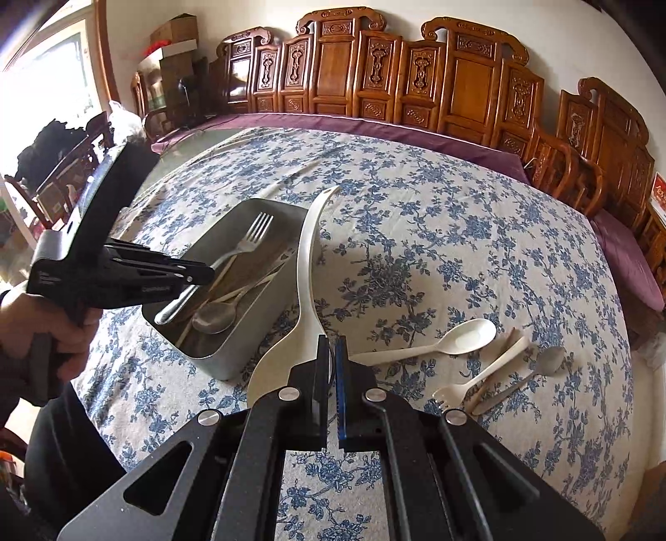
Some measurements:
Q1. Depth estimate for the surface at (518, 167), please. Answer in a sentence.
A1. The z-distance from the camera to the surface at (518, 167) is 76.7 cm.

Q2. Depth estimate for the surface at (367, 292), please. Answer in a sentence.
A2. The z-distance from the camera to the surface at (367, 292) is 28.4 cm.

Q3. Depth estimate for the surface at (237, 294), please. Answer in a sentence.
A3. The z-distance from the camera to the surface at (237, 294) is 28.5 cm.

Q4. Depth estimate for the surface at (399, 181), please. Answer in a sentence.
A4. The z-distance from the camera to the surface at (399, 181) is 44.4 cm.

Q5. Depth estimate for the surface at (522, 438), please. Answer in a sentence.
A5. The z-distance from the camera to the surface at (522, 438) is 16.3 cm.

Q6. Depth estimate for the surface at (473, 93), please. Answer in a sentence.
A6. The z-distance from the camera to the surface at (473, 93) is 79.5 cm.

